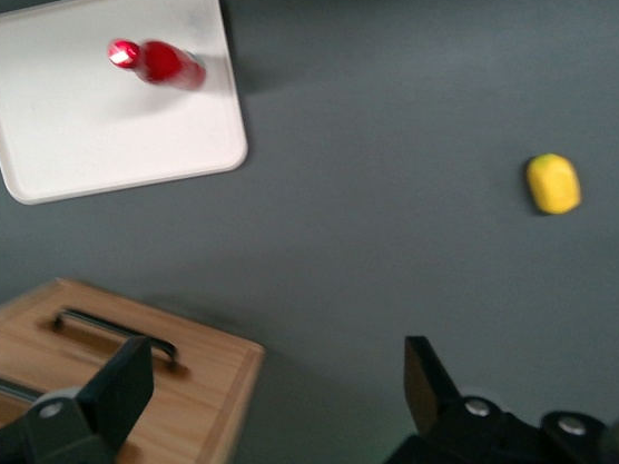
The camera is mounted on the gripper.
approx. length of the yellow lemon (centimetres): 8
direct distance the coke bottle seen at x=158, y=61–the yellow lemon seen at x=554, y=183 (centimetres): 50
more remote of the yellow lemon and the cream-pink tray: cream-pink tray
